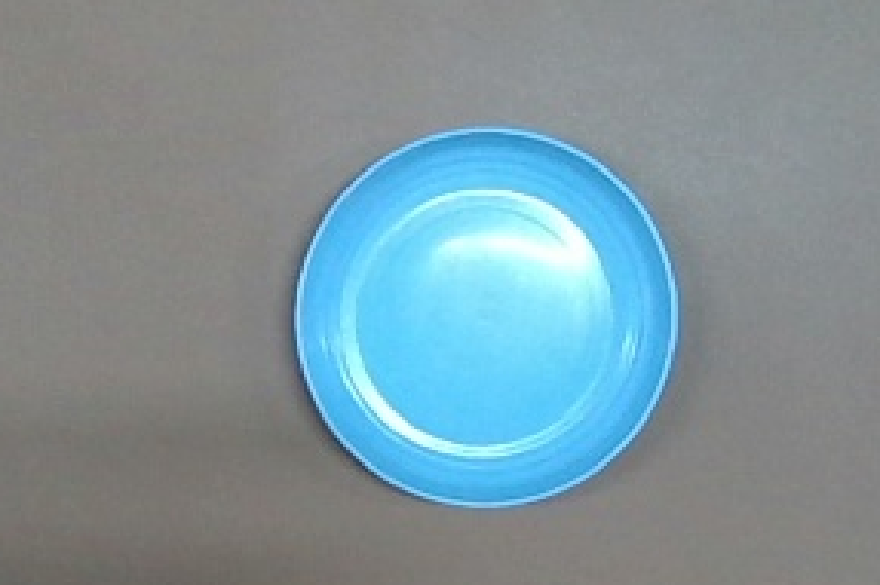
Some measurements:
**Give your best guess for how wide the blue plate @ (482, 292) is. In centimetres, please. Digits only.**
19.5

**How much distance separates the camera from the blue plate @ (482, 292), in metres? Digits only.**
0.631

